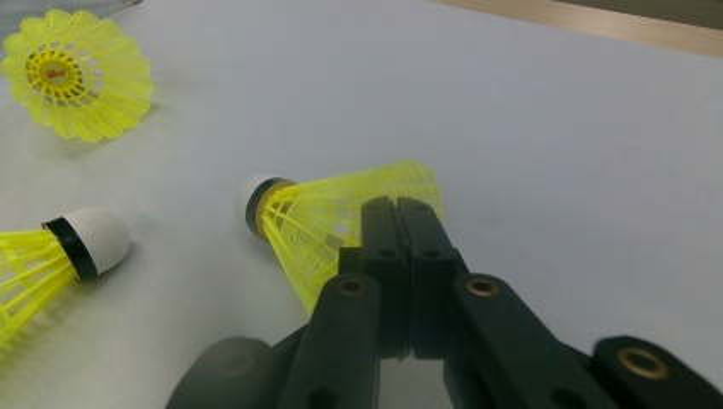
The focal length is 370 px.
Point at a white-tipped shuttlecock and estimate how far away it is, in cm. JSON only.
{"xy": [63, 253], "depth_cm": 13.7}
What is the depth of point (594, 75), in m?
0.235
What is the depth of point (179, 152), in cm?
20.1
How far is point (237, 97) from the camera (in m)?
0.231
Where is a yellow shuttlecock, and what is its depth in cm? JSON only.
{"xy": [75, 69], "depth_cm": 22.3}
